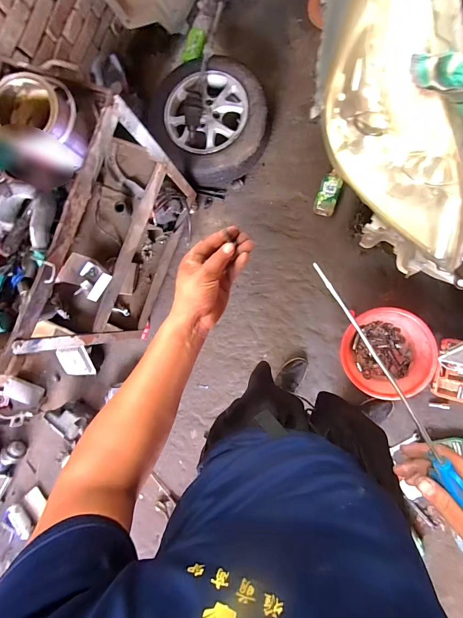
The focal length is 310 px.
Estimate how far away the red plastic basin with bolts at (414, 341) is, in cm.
133.7
